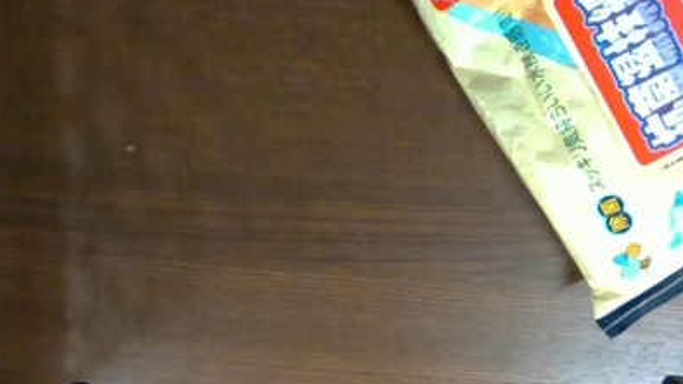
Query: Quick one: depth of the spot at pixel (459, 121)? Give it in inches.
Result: 10.7 in
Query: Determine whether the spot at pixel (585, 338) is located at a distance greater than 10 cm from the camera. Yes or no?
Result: yes
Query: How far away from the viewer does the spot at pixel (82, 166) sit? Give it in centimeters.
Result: 27.9 cm
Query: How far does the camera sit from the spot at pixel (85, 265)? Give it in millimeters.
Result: 289 mm
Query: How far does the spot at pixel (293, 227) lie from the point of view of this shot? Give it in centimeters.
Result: 28.4 cm
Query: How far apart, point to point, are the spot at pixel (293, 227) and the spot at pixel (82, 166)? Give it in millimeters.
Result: 105 mm
